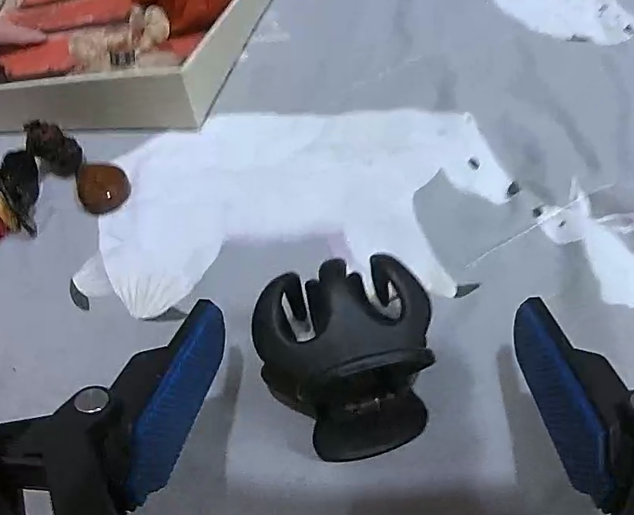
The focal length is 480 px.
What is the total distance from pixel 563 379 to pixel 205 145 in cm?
18.1

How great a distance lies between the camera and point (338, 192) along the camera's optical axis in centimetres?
18.4

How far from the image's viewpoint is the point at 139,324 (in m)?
0.157

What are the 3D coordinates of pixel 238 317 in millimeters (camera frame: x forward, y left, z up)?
(155, 26, -20)

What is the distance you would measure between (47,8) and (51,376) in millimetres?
405

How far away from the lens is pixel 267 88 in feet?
0.777

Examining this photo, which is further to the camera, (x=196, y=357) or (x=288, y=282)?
(x=288, y=282)

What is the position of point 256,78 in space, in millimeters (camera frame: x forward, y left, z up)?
(244, 34, 96)

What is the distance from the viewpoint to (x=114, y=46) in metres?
0.243

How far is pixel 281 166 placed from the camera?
7.78 inches

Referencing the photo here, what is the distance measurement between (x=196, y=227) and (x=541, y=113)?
164mm

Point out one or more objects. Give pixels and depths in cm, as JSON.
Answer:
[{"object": "amber pendant", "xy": [103, 185], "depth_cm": 19.3}]

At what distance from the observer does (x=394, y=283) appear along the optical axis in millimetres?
126

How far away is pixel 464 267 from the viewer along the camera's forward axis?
0.516 ft

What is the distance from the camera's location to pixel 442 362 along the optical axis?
137 millimetres

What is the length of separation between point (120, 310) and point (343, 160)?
0.353 feet

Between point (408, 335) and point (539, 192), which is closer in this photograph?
point (408, 335)

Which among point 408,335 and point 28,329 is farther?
point 28,329
